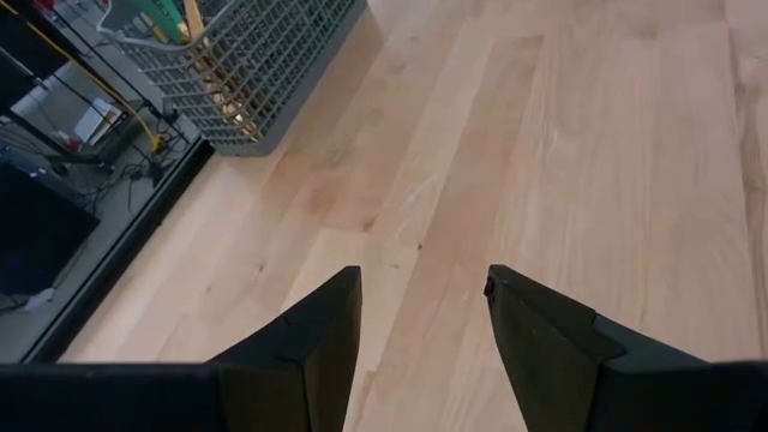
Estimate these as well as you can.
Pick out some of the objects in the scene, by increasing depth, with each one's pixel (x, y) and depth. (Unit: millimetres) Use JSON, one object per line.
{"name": "gray plastic basket", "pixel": [241, 82], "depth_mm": 375}
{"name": "black computer monitor", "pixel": [41, 229], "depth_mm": 1843}

